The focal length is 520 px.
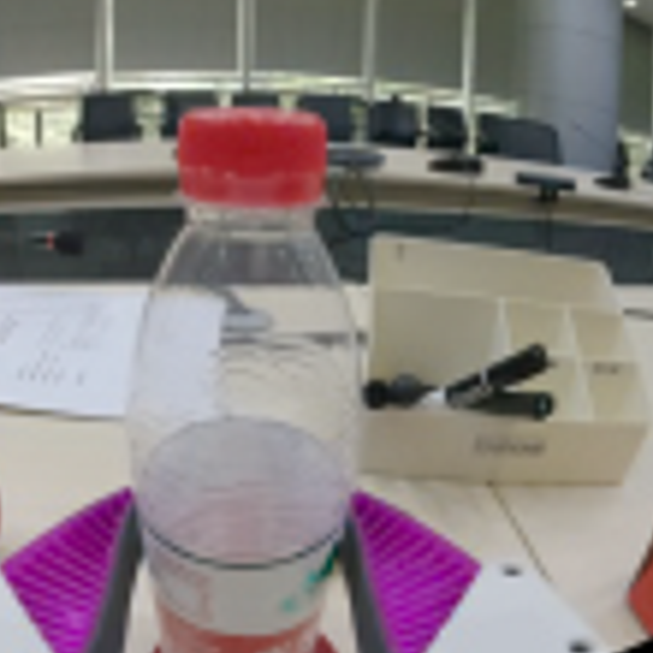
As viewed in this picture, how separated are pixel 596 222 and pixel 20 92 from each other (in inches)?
183.78

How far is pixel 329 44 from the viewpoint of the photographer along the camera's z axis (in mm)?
4754

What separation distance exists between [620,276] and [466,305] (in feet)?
6.98

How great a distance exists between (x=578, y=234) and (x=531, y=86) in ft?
8.13

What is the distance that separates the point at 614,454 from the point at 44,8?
5174 millimetres

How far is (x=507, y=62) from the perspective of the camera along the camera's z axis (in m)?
5.48

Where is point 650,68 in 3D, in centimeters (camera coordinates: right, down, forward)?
(506.9, -365.4, 583.7)

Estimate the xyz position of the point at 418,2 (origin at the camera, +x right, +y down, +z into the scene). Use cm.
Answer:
(114.8, -349.8, 484.5)

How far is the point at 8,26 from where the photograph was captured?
3.49m

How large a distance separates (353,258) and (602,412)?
1.49m

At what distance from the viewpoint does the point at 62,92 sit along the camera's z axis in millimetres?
3962

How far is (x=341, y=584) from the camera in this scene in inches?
10.05

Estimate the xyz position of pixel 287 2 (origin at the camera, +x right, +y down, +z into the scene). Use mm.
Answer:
(-277, -3190, 4418)

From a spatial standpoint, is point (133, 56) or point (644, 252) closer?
point (644, 252)

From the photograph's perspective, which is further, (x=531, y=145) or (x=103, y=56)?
(x=103, y=56)

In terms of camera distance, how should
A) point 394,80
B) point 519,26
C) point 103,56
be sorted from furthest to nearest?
1. point 394,80
2. point 103,56
3. point 519,26

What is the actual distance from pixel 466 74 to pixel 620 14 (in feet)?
7.87

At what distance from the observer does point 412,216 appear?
1.73 m

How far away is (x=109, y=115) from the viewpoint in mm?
3850

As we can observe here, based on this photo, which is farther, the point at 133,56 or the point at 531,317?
the point at 133,56

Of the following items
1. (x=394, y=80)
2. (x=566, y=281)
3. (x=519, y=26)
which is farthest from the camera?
(x=394, y=80)

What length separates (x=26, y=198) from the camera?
140.5 cm

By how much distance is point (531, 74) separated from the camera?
3667 millimetres
